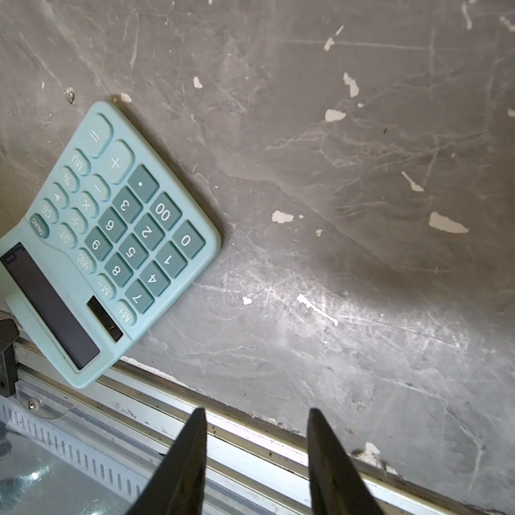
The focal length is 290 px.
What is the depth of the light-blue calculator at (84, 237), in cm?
20.6
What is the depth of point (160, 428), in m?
0.24
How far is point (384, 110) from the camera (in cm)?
13.8
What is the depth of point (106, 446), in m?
0.27
